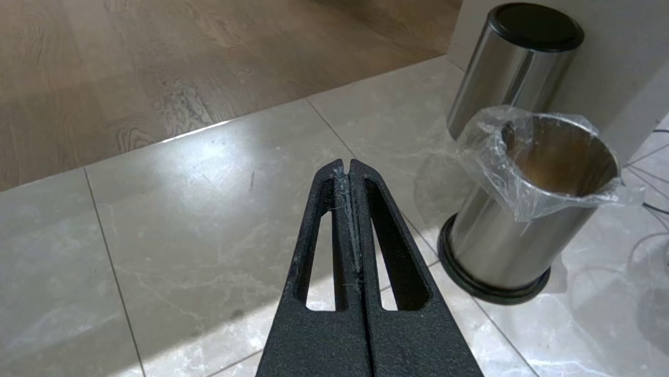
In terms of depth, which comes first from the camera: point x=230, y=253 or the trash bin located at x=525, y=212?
the trash bin located at x=525, y=212
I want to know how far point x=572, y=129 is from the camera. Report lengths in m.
0.775 meters
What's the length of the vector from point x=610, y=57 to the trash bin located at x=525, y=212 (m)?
0.578 meters
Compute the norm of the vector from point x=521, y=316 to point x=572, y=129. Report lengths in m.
0.361 meters
